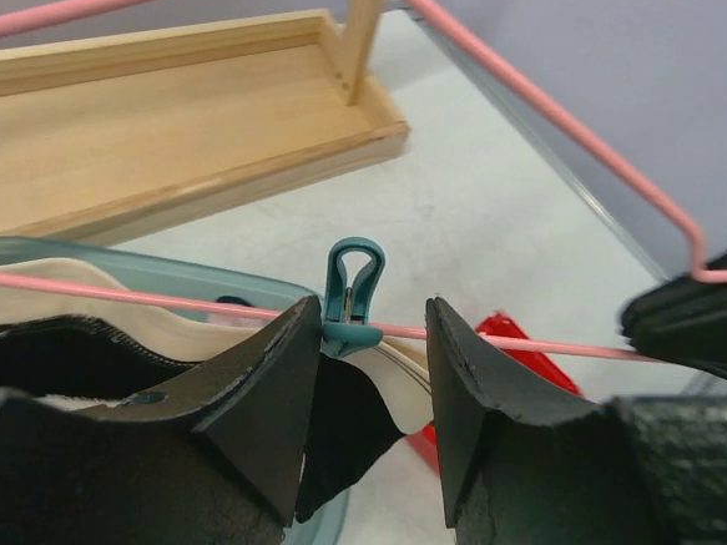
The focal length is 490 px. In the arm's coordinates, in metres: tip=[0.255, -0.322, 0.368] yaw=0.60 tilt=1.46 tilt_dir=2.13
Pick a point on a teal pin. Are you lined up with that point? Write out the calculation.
Teal pin: pixel (351, 296)
Spot straight below the gripper: (364, 325)
Offset right in the image ≈ -0.005 m
Offset up in the image ≈ 0.010 m
Image right, in the arm's axes = (cos(yaw), sin(yaw)) = (cos(0.60), sin(0.60)) = (0.825, 0.565)
Image up, in the arm's axes = (-sin(yaw), cos(yaw)) = (-0.565, 0.825)
Move = offset right × image right + offset up × image up = -0.005 × (0.825, 0.565) + 0.010 × (-0.565, 0.825) = (-0.010, 0.005) m
Target = tip + move = (0.255, -0.322) + (-0.010, 0.005) = (0.245, -0.317) m
Distance to move = √((-0.010)² + 0.005²) = 0.011 m
Lined up (within 0.02 m)? 0.011 < 0.02, so yes
